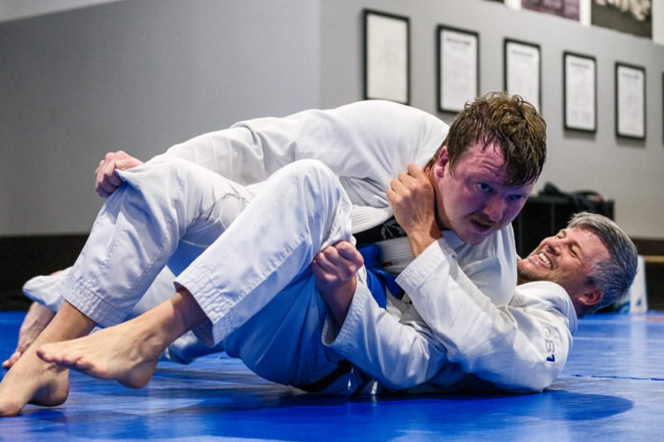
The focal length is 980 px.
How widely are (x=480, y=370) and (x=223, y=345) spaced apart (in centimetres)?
60

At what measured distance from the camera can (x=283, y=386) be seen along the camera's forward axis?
97.7 inches

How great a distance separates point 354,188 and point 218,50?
464cm

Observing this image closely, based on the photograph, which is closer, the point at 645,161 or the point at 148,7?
the point at 148,7

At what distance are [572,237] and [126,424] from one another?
51.9 inches

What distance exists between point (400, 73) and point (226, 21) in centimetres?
126

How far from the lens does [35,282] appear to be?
2730 mm

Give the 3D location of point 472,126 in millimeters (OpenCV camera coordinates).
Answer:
(302, -202, 2113)

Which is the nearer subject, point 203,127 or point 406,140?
point 406,140

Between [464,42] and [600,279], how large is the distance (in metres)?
5.12

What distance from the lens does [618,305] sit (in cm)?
741

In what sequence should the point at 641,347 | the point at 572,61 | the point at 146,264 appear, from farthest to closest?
the point at 572,61 > the point at 641,347 > the point at 146,264

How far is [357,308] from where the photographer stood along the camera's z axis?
201cm

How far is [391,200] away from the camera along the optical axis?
7.28ft

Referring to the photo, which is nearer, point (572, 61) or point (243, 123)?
point (243, 123)

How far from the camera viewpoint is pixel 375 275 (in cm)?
225

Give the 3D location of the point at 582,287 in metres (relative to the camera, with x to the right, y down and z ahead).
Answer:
(0.65, 0.17, 2.56)

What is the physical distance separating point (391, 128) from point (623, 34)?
7.19 m

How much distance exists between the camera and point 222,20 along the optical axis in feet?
22.2

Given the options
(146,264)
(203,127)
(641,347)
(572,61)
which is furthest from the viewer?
(572,61)

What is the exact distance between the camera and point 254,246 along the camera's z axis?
1.79m

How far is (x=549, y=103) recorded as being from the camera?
8.14m

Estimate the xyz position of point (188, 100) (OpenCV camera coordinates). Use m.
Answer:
(-1.02, -0.86, 6.98)
